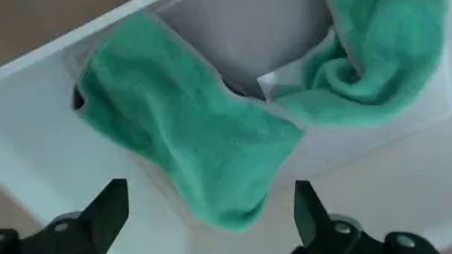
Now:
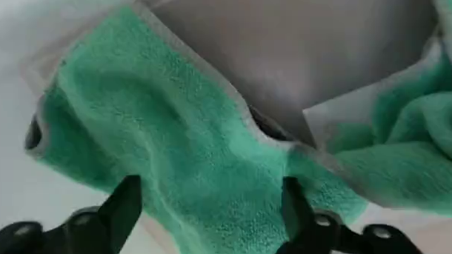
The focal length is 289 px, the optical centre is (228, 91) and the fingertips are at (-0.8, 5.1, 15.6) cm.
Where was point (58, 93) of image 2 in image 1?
[91, 72]
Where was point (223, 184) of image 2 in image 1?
[206, 129]
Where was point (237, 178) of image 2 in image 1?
[215, 123]
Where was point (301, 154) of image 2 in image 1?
[255, 104]
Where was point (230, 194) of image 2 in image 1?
[212, 135]
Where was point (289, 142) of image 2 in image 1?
[248, 97]
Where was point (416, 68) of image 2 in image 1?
[321, 45]
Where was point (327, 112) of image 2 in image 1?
[273, 79]
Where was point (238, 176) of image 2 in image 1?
[216, 122]
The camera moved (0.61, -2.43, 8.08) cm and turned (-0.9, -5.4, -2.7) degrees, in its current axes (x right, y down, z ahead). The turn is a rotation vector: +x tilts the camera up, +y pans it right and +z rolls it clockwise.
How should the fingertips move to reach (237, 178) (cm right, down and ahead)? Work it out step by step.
In image 1: (215, 123)
Lens distortion: small
Corrected for the turn = (215, 123) rotated by (0.9, 5.4, 2.7) degrees = (241, 118)
Shift in y = 118 − 178 = -60 px
Pixels from centre = 118 − 91 = 27 px
Depth = (focal length × move down − pixels from centre × move ahead) ÷ shift = (289 × (-2.43) − 27 × 8.08) ÷ (-60) = (-702.27 − 218.16) ÷ (-60) = -920.43 ÷ (-60) = 15.3 cm
Right of the camera = (x − centre x) × depth ÷ focal length = (237 − 228) × 15.3 ÷ 289 = 0.5 cm
Down from the camera = (y − centre y) × depth ÷ focal length = (178 − 91) × 15.3 ÷ 289 = 4.6 cm
Offset = (right, down, depth) − fingertips = (0.5, 4.6, 15.3) − (-0.8, 5.1, 15.6) = (1.3, -0.5, -0.3) cm
Between the fingers? yes
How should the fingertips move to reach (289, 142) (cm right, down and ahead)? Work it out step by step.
In image 1: (248, 97)
Lens distortion: small
Corrected for the turn = (248, 97) rotated by (0.9, 5.4, 2.7) degrees = (275, 94)
Shift in y = 94 − 142 = -48 px
Pixels from centre = 94 − 91 = 3 px
Depth = (focal length × move down − pixels from centre × move ahead) ÷ shift = (289 × (-2.43) − 3 × 8.08) ÷ (-48) = (-702.27 − 24.24) ÷ (-48) = -726.51 ÷ (-48) = 15.1 cm
Right of the camera = (x − centre x) × depth ÷ focal length = (289 − 228) × 15.1 ÷ 289 = 3.2 cm
Down from the camera = (y − centre y) × depth ÷ focal length = (142 − 91) × 15.1 ÷ 289 = 2.7 cm
Offset = (right, down, depth) − fingertips = (3.2, 2.7, 15.1) − (-0.8, 5.1, 15.6) = (4.0, -2.4, -0.5) cm
Between the fingers? no
